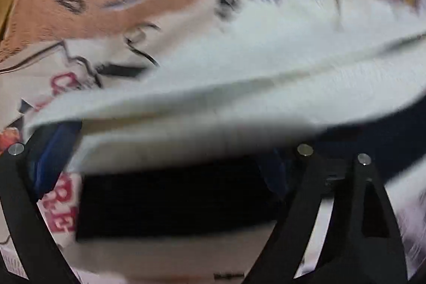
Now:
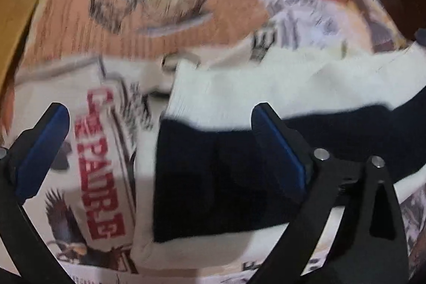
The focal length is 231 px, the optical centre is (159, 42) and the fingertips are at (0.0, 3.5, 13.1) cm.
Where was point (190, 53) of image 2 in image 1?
[153, 21]
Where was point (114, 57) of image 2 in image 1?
[79, 37]
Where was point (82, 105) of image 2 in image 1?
[46, 91]
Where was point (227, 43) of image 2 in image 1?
[194, 4]
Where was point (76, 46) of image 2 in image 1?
[42, 32]
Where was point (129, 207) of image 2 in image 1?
[83, 199]
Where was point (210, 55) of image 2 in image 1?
[173, 19]
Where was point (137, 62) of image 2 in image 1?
[101, 39]
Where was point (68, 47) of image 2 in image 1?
[34, 34]
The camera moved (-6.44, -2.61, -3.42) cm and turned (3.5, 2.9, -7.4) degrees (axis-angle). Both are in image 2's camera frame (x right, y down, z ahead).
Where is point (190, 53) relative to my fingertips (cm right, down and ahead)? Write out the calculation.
Same point in image 1: (153, 21)
Lens distortion: small
Corrected for the turn = (153, 21) rotated by (-3.5, -2.9, 7.4) degrees = (143, 34)
Disparity in x = 143 - 190 = -47 px
Pixels from centre = 143 - 159 = -16 px
Depth = (focal length × move right - pixels from centre × move ahead) / disparity = (231 × (-6.44) - (-16) × (-3.42)) / (-47) = (-1487.64 - 54.72) / (-47) = -1542.36 / (-47) = 32.8 cm
Right of the camera = (x - centre x) × depth / focal length = (190 - 159) × 32.8 / 231 = 4.4 cm
Down from the camera = (y - centre y) × depth / focal length = (53 - 42) × 32.8 / 231 = 1.6 cm
From the fingertips = (right, down, depth) - fingertips = (4.4, 1.6, 32.8) - (0.0, 3.5, 13.1) = (4.4, -1.9, 19.7) cm
Would closing now pinch that exact spot? no
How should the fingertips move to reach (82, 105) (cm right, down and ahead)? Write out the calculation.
Same point in image 1: (46, 91)
Lens distortion: too large to triangulate
Depth by eye ≈ 29.1 cm
Right of the camera ≈ -10.4 cm
Down from the camera ≈ 8.5 cm
From the fingertips = (right, down, depth) - fingertips = (-10.4, 8.5, 29.1) - (0.0, 3.5, 13.1) = (-10.4, 5.0, 16.0) cm
Would closing now pinch that exact spot? no
